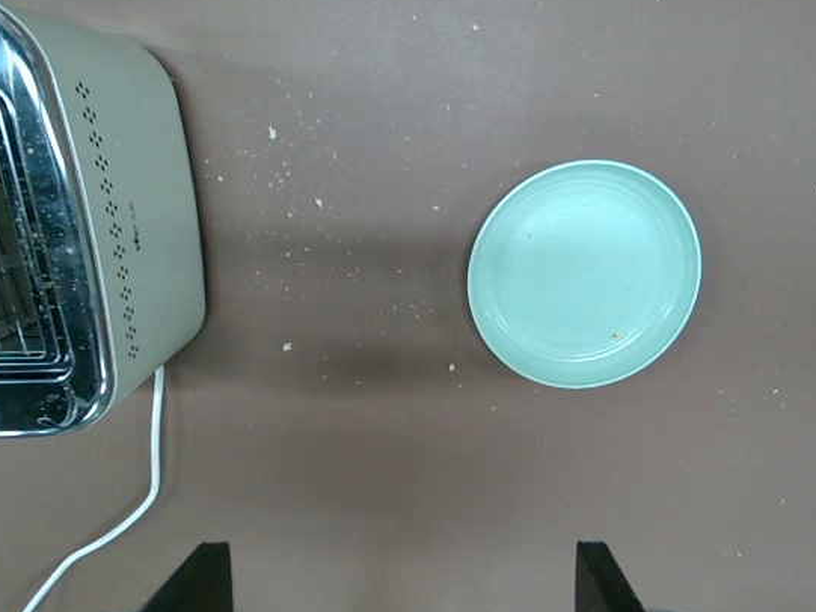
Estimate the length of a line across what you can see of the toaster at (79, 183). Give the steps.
True size ≈ 24.4 cm
Edge pixels: (79, 27), (79, 427)
Apparent size = 427 − 27 = 400 px
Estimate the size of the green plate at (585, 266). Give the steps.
True size ≈ 20.0 cm
Edge pixels: (500, 358), (668, 189)
Apparent size = √((668 − 500)² + (358 − 189)²) = 238 px
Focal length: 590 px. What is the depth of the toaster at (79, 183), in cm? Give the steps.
Distance = focal length × true size ÷ apparent size = 590 × 24.4 ÷ 400 = 36.0 cm
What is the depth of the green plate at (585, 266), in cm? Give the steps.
Distance = focal length × true size ÷ apparent size = 590 × 20.0 ÷ 238 = 49.6 cm
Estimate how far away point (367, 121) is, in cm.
47.3
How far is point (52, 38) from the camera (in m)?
0.314
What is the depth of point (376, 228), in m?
0.501
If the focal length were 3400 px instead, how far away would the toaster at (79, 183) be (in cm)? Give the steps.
Distance = focal length × true size ÷ apparent size = 3400 × 24.4 ÷ 400 = 207.4 cm
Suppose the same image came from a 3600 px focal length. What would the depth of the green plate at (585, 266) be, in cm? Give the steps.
Distance = focal length × true size ÷ apparent size = 3600 × 20.0 ÷ 238 = 302.5 cm
